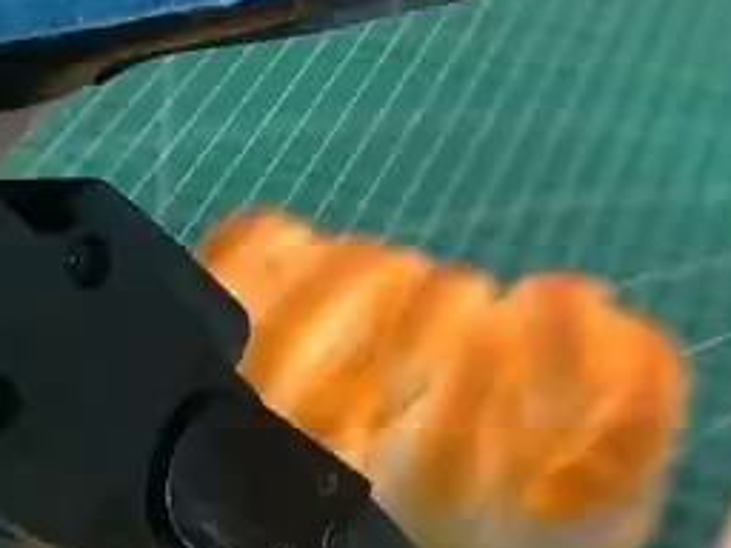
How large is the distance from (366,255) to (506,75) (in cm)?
11.6

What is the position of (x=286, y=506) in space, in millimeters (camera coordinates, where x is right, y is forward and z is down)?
(-6, 100, 20)

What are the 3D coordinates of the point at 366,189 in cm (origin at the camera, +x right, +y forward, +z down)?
(0.1, 31.2, -2.4)

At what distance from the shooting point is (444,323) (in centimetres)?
22.8

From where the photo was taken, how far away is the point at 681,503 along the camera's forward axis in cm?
25.0

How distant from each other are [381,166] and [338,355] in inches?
4.07

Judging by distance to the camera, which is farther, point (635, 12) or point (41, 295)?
point (635, 12)

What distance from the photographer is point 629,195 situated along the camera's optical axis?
30.4cm

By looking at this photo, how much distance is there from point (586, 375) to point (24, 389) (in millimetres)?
151

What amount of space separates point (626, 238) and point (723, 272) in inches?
1.07

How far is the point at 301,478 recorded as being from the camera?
3.99 inches

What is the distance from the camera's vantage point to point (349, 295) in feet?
0.760

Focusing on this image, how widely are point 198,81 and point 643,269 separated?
14.5 centimetres

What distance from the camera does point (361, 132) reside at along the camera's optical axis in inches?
12.79

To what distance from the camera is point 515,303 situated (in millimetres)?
230

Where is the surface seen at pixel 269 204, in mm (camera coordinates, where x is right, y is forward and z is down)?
(-25, 312, -19)

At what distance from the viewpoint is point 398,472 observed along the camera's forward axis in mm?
218

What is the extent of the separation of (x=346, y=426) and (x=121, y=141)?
5.67 inches

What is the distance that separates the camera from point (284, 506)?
0.100 m
